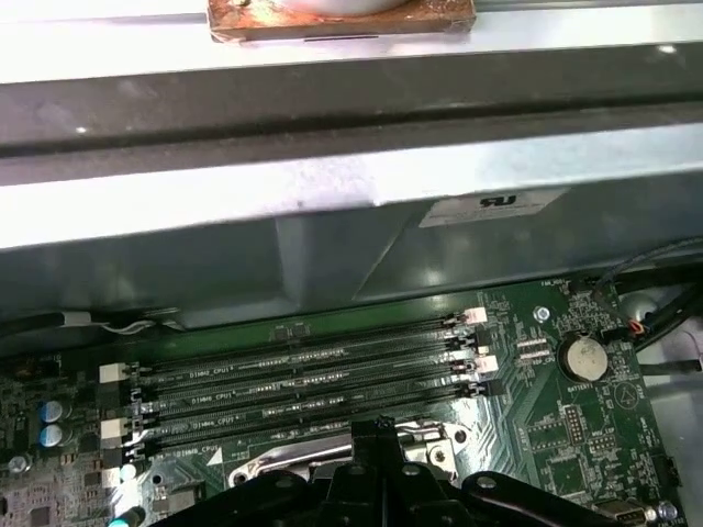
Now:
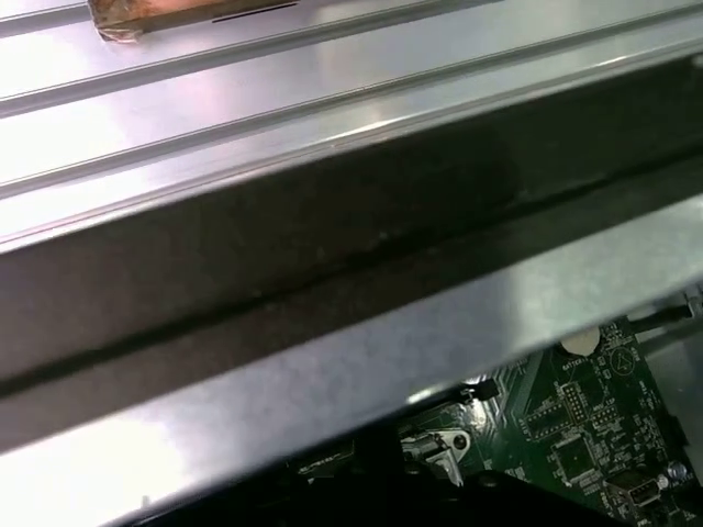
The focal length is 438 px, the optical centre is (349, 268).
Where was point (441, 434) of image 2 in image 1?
[443, 424]
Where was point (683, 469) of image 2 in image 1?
[674, 510]
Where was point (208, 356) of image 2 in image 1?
[344, 142]
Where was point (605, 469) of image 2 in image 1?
[596, 494]
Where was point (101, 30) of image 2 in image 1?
[213, 32]
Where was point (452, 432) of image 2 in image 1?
[454, 425]
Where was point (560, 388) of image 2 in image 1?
[563, 407]
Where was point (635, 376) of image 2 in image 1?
[637, 411]
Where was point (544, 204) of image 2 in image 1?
[548, 108]
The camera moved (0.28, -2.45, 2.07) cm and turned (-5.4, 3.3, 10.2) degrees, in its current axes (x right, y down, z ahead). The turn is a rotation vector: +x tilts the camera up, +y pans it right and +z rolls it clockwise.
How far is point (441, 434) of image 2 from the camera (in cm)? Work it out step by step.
Same point in image 1: (443, 424)
Lens distortion: small
With the camera's turn undone = (443, 424) rotated by (5.4, -3.3, -10.2) degrees = (436, 362)
Shift in y = 362 - 434 = -72 px
Pixels from centre = 362 - 268 = 94 px
Depth = (focal length · move down - pixels from centre · move ahead) / shift = (438 · (-2.45) - 94 · 2.07) / (-72) = (-1073.1 - 194.58) / (-72) = -1267.68 / (-72) = 17.6 cm
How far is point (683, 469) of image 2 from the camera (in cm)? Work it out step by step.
Same point in image 1: (674, 510)
Lens distortion: small
With the camera's turn undone = (674, 510) rotated by (5.4, -3.3, -10.2) degrees = (656, 397)
Shift in y = 397 - 469 = -72 px
Pixels from centre = 397 - 268 = 129 px
Depth = (focal length · move down - pixels from centre · move ahead) / shift = (438 · (-2.45) - 129 · 2.07) / (-72) = (-1073.1 - 267.03) / (-72) = -1340.13 / (-72) = 18.6 cm
